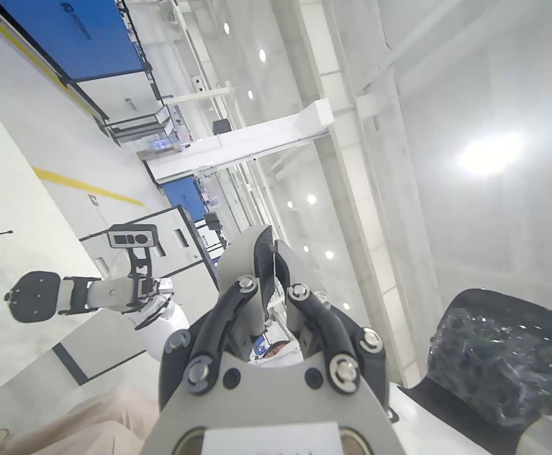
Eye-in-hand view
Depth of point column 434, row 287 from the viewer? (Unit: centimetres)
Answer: 268.5 centimetres
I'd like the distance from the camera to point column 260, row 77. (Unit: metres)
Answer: 3.367 metres
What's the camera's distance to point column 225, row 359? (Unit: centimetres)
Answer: 6.2 centimetres
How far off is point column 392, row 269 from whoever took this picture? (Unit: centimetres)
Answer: 315.9 centimetres
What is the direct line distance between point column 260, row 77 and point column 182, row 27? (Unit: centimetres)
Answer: 140.8 centimetres
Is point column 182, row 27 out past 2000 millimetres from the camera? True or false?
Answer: true
